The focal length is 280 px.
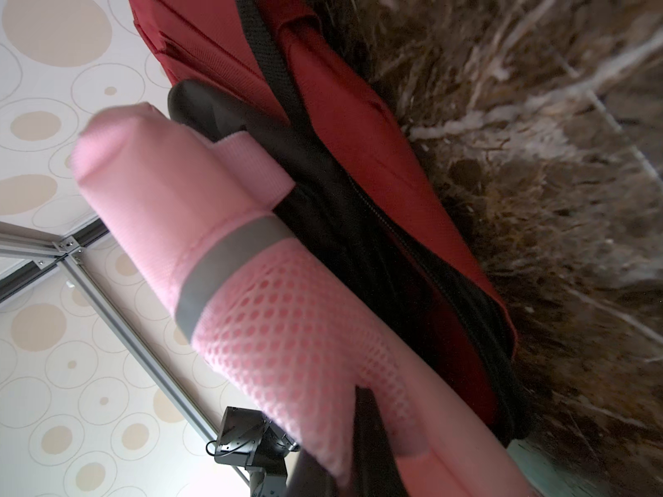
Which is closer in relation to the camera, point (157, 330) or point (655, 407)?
point (655, 407)

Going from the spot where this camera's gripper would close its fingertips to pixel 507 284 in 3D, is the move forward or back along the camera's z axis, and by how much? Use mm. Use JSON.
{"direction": "forward", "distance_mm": 39}

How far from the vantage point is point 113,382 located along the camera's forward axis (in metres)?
0.709

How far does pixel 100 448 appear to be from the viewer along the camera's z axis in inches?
27.14

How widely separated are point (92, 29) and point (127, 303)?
57.2 cm

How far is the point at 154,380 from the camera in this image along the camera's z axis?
712 mm

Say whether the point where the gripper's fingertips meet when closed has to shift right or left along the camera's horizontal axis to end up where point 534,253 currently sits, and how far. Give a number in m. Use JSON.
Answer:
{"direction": "right", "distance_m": 0.078}

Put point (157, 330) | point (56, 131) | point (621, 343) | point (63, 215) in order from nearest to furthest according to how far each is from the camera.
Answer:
point (621, 343), point (56, 131), point (63, 215), point (157, 330)

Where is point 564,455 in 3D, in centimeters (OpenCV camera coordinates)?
(16.7, 13.9, 19.2)

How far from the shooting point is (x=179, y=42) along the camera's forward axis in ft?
0.441

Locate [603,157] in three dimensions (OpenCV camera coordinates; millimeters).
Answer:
(76, -24, 73)

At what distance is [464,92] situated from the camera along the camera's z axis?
94mm

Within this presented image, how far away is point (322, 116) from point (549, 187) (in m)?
0.085

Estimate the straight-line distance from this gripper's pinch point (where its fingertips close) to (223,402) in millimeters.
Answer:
801

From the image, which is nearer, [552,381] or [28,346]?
[552,381]

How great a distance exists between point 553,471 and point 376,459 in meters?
0.268

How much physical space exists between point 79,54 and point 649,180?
1.929 feet

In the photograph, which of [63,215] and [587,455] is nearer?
[587,455]

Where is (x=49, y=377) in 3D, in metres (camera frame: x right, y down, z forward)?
(-0.657, 0.280, 0.683)

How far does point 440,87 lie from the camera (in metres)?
0.100

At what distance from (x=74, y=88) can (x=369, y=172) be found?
0.548 metres

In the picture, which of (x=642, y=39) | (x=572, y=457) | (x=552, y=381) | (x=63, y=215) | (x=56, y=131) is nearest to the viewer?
(x=642, y=39)

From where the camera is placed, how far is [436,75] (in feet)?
0.323

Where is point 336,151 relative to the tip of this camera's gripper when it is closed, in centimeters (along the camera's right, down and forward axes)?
(-0.3, -8.7, 1.7)

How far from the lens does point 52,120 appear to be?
451 mm

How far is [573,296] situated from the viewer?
10.7cm
